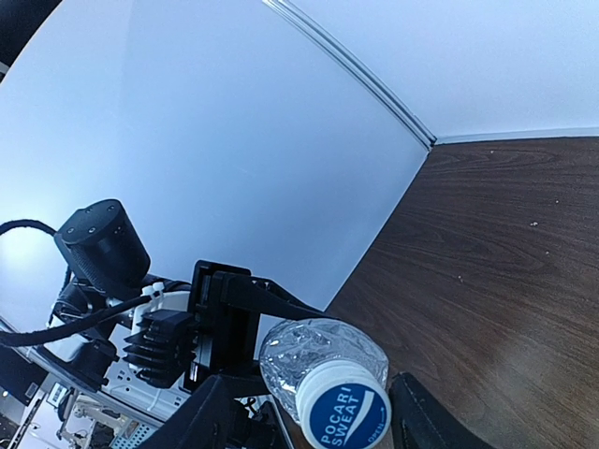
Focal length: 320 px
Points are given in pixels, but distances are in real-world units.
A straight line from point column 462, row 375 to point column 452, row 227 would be 26.3 centimetres long.
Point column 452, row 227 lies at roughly 51.4 centimetres from the camera.
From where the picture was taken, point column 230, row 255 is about 66.3 centimetres away.
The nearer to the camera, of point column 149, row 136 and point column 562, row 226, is point column 562, row 226.
